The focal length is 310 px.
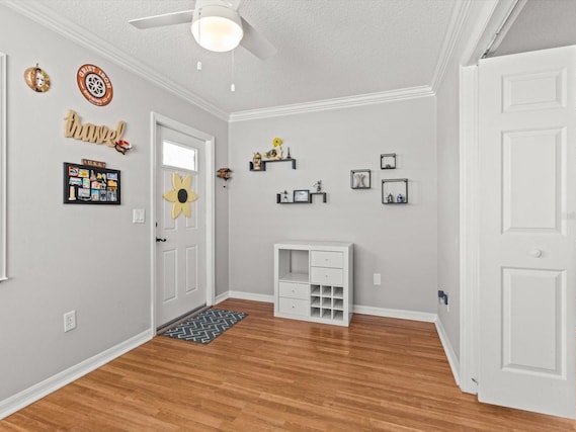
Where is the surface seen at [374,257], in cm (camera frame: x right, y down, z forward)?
(99, 48, 358)

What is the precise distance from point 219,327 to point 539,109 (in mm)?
3073

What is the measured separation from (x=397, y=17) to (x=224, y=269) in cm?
332

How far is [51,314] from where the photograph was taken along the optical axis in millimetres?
2036

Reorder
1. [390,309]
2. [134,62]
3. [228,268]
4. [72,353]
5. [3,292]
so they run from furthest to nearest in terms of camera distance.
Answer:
[228,268], [390,309], [134,62], [72,353], [3,292]

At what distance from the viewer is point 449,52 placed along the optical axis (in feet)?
7.99

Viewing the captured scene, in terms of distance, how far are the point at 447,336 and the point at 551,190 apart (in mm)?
1478

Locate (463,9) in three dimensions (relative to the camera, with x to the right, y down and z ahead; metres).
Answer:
(1.09, -1.29, 1.97)

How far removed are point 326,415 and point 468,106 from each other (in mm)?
2145

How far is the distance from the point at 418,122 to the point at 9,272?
378 cm

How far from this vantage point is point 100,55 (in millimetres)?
2378

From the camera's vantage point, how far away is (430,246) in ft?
11.1

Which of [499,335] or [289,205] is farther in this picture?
[289,205]

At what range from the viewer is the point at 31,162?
1918mm

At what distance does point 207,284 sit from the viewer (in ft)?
12.5

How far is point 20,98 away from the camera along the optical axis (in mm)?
1857

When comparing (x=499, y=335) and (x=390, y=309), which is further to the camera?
(x=390, y=309)

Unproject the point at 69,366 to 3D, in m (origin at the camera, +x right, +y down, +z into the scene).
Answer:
(-1.58, 1.09, 2.14)

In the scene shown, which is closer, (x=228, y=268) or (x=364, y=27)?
(x=364, y=27)

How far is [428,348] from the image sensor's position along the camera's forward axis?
9.00 feet

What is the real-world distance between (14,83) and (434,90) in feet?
11.7

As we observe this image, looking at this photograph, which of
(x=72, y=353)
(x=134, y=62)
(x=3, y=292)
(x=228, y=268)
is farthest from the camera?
(x=228, y=268)

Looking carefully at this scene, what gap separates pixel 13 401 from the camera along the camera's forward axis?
1810 millimetres
